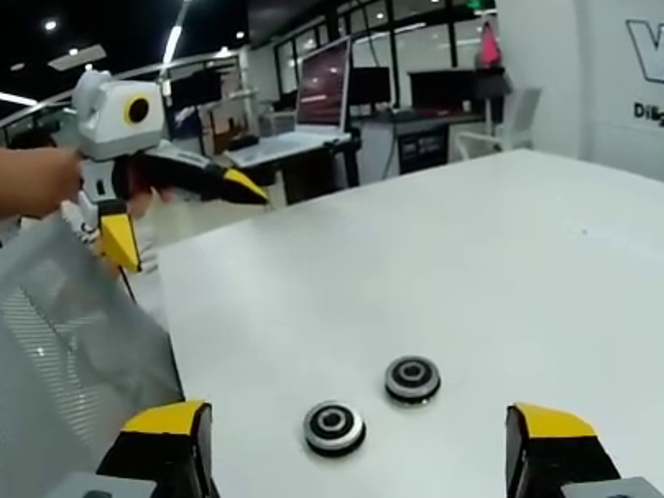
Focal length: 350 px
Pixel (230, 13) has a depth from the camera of 132.8 in.
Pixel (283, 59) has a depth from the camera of 175.3 in.
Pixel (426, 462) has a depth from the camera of 7.7 in.
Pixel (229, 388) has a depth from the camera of 11.0 in.
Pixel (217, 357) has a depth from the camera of 12.5 in.
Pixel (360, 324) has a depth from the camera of 13.5 in.
